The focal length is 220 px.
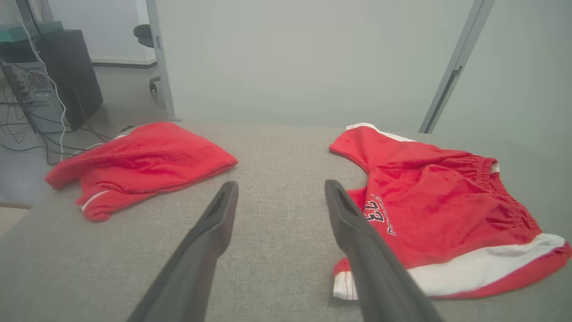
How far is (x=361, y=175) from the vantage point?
35.1 centimetres

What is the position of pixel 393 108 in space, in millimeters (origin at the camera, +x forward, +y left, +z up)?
(832, -408, 241)

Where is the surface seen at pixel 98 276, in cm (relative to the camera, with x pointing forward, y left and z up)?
(20.0, 17.9, -10.0)

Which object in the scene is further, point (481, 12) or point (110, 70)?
point (110, 70)

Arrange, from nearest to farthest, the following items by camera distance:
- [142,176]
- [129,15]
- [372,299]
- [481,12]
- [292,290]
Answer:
[372,299]
[292,290]
[142,176]
[481,12]
[129,15]

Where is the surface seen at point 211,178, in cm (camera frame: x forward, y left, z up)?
(30.8, 10.5, -1.0)

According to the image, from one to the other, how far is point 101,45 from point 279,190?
3.438 meters

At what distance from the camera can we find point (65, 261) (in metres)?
0.206

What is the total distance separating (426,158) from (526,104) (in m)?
0.940

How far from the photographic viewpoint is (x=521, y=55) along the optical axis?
0.745 m

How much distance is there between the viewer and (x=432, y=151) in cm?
39.9

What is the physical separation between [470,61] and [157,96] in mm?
2117

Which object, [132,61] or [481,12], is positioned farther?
[132,61]

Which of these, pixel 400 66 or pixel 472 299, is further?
pixel 400 66

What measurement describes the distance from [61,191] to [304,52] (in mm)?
696

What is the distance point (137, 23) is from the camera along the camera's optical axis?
2.401m

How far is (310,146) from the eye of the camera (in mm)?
420

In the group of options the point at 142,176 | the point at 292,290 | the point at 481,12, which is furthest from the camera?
the point at 481,12

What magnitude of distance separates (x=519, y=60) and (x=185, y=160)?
1.168m

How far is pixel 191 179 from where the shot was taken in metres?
0.289

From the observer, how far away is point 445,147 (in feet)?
1.578

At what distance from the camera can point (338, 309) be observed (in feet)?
0.665

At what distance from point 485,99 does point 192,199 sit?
1.111 meters
